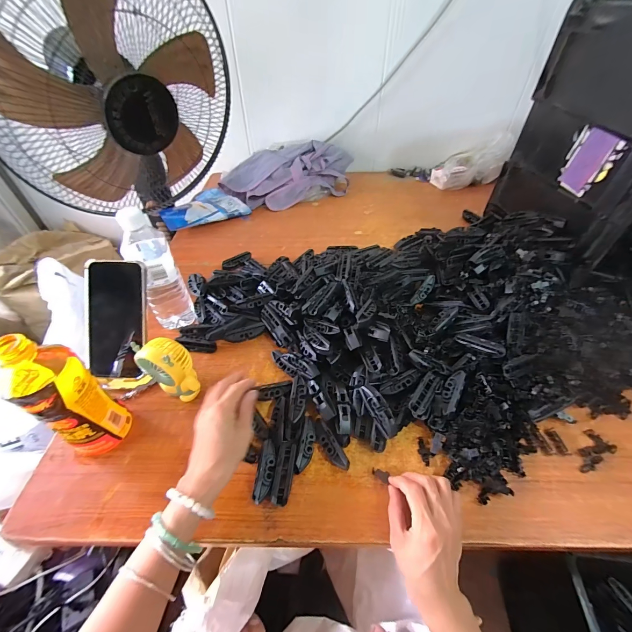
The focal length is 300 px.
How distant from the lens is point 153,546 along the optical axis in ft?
0.943

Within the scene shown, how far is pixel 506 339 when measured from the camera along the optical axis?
472 mm

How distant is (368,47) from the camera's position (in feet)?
3.165

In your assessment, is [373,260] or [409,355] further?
[373,260]

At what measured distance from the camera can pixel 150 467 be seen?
1.287 feet

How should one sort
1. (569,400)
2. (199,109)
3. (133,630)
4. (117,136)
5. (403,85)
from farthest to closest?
(403,85)
(199,109)
(117,136)
(569,400)
(133,630)

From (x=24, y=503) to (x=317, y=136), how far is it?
1.187 meters

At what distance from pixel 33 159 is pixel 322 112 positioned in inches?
33.32

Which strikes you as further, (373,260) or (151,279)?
(373,260)

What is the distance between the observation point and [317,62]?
37.76 inches

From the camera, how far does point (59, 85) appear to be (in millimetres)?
443

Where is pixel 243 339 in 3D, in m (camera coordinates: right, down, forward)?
(-0.125, 0.040, 0.525)

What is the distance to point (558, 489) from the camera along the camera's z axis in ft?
1.208

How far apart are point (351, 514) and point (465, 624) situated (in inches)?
5.23

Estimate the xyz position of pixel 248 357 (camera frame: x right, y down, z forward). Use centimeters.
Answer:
(-11.4, 7.0, 50.9)

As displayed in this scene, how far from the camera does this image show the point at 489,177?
2.981ft

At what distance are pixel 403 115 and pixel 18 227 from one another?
4.641ft

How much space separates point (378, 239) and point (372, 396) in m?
0.447

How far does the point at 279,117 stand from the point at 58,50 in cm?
68.8

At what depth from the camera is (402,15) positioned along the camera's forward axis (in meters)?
0.766

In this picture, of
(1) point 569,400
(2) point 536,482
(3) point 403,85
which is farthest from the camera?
(3) point 403,85

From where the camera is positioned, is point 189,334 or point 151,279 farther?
point 189,334

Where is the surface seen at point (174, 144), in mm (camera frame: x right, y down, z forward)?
(-300, -366, 647)
